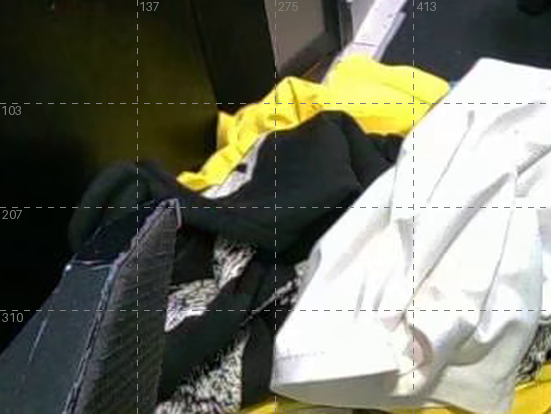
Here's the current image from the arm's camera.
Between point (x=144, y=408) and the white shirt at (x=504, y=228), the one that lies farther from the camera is the white shirt at (x=504, y=228).
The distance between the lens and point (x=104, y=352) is 8.0 cm.
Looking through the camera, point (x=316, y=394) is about 27.8 cm away.
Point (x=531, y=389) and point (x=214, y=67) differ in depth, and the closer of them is point (x=531, y=389).
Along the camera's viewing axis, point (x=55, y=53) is 33.4 cm out.
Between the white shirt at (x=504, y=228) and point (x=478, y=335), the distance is 4.3 cm.
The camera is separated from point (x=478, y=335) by 27.3 cm.
